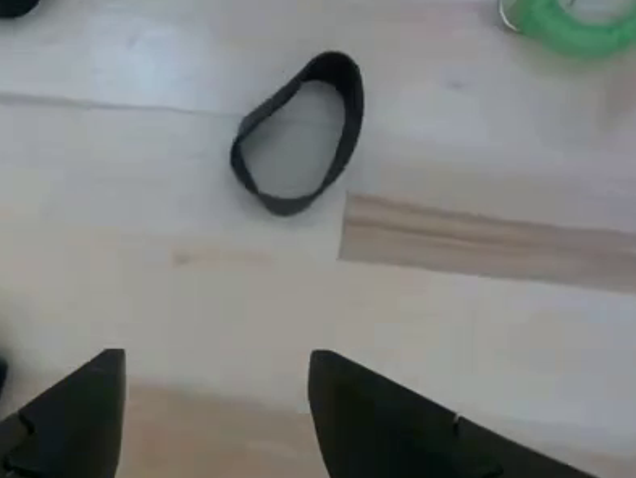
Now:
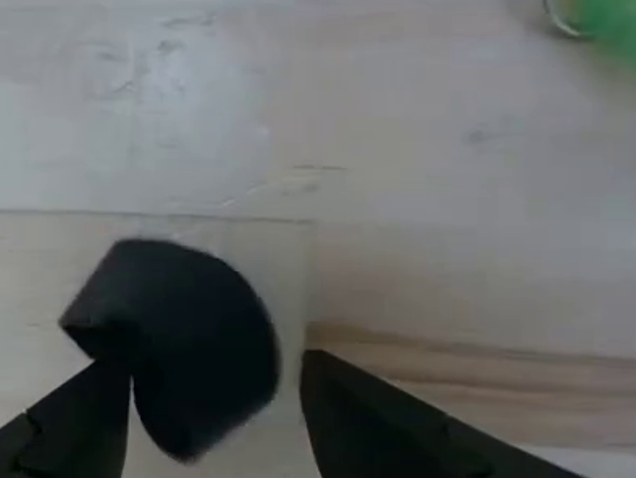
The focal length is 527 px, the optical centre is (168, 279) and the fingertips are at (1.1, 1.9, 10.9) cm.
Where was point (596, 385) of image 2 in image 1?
[523, 239]
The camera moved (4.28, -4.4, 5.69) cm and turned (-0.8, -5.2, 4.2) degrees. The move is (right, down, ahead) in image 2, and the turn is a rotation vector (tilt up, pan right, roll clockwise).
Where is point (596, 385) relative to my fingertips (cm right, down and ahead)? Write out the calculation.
In image 1: (523, 239)
Lens distortion: small
With the camera's turn undone = (523, 239) rotated by (0.8, 5.2, -4.2) degrees = (593, 199)
Parallax in y = 199 − 385 = -186 px
Pixels from centre = 199 − 279 = -80 px
Depth = (focal length × move down − pixels from centre × move ahead) / parallax = (527 × (-4.4) − (-80) × 5.69) / (-186) = (-2318.8 − (-455.2)) / (-186) = -1863.6 / (-186) = 10.0 cm
Right of the camera = (x − centre x) × depth / focal length = (596 − 168) × 10.0 / 527 = 8.1 cm
Down from the camera = (y − centre y) × depth / focal length = (385 − 279) × 10.0 / 527 = 2.0 cm
From the fingertips = (right, down, depth) − fingertips = (8.1, 2.0, 10.0) − (1.1, 1.9, 10.9) = (7.0, 0.1, -0.9) cm
If I closed now, would that point be between the fingertips? no
